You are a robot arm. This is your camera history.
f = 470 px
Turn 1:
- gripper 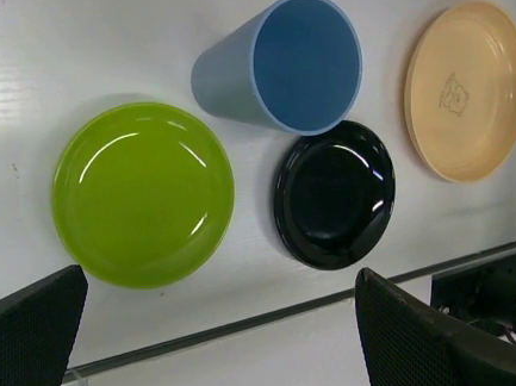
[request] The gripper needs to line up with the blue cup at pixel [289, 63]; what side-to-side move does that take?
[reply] 0.046 meters right
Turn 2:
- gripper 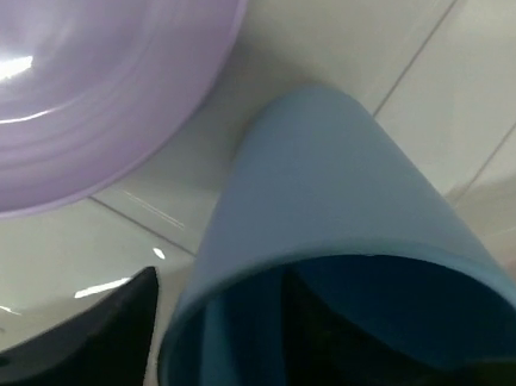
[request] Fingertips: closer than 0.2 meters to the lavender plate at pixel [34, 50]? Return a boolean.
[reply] True
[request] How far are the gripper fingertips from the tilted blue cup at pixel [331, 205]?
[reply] 0.052 meters
